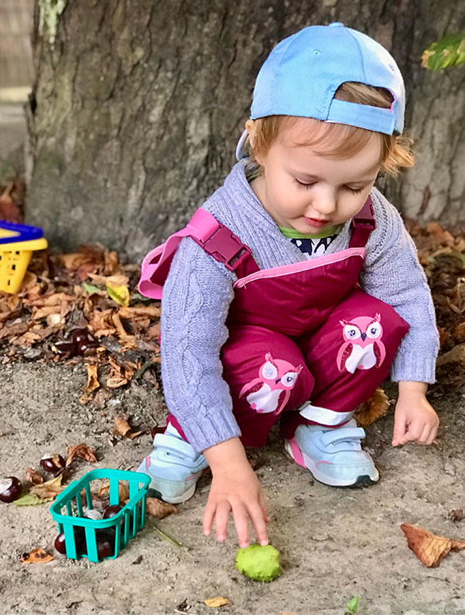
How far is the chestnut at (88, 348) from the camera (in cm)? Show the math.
Endpoints: (78, 348), (96, 348)
True size ≈ 6.8 cm
Size in pixels = 96 − 78 = 18 px
Focal length ≈ 710 px
Depth = focal length × true size ÷ size in pixels = 710 × 6.8 ÷ 18 = 268.2 cm
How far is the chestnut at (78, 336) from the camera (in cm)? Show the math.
Endpoints: (69, 335), (88, 335)
True size ≈ 7.4 cm
Size in pixels = 88 − 69 = 19 px
Depth = focal length × true size ÷ size in pixels = 710 × 7.4 ÷ 19 = 276.5 cm
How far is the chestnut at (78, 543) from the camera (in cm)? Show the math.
Endpoints: (54, 541), (84, 541)
True size ≈ 7.4 cm
Size in pixels = 84 − 54 = 30 px
Depth = focal length × true size ÷ size in pixels = 710 × 7.4 ÷ 30 = 175.1 cm
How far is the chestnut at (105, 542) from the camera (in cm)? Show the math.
Endpoints: (104, 528), (107, 558)
True size ≈ 7.4 cm
Size in pixels = √((107 − 104)² + (558 − 528)²) = 30 px
Depth = focal length × true size ÷ size in pixels = 710 × 7.4 ÷ 30 = 175.1 cm
